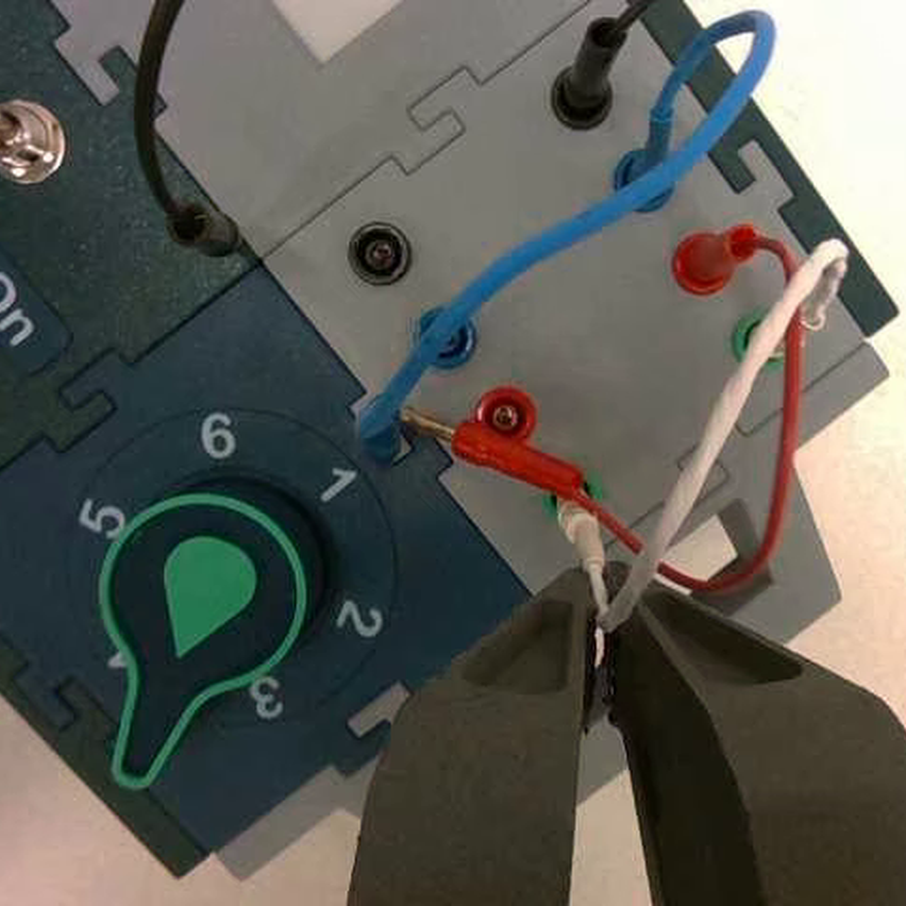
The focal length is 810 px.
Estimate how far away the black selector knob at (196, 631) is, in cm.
16.5
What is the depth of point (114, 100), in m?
0.174
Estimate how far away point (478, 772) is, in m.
0.072
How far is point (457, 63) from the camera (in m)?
0.177
